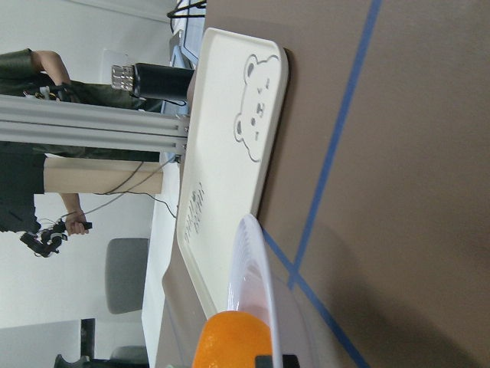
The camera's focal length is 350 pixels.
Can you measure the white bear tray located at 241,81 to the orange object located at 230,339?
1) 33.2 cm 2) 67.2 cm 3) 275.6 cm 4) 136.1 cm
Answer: 1)
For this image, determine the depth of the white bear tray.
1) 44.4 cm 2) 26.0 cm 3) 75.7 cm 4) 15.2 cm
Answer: 1)
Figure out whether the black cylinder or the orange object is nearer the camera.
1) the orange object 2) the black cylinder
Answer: 1)
